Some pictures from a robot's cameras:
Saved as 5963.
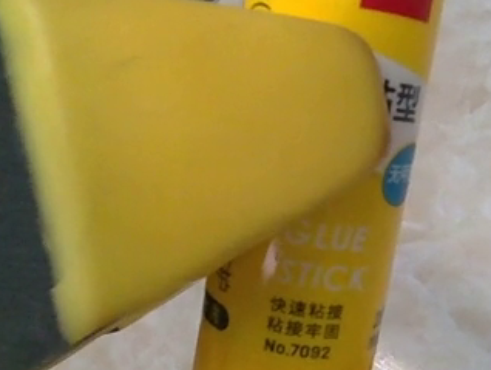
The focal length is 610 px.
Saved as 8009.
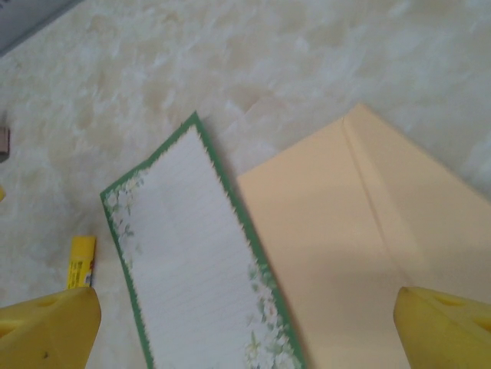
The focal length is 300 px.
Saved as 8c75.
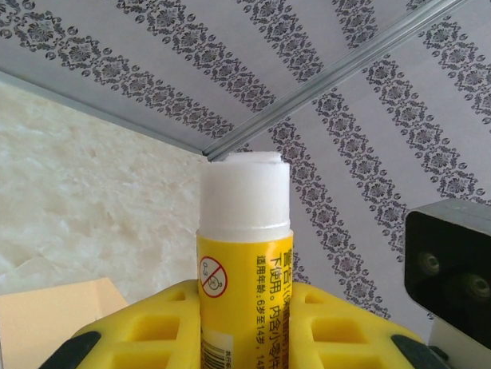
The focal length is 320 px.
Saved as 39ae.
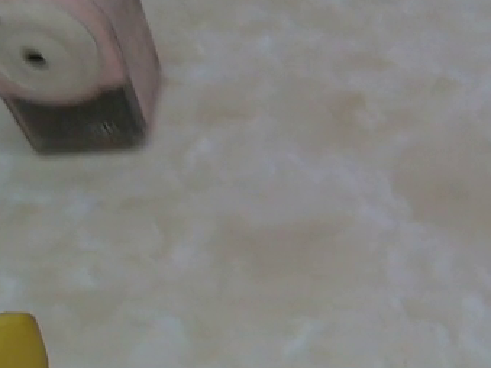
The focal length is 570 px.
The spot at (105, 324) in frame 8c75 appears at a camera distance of 6.7 cm.
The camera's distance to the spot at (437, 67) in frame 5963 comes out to 46.0 cm.
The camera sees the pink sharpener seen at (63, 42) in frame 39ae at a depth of 22.6 cm.
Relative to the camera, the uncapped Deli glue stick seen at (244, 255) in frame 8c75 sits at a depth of 7.2 cm.
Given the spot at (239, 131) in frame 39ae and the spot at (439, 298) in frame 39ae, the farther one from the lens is the spot at (239, 131) in frame 39ae.
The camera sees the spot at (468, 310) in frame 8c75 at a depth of 11.0 cm.
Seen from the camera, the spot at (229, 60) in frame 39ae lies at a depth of 31.5 cm.
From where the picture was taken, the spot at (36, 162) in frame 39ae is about 28.4 cm away.
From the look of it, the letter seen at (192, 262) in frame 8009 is 29.4 cm from the camera.
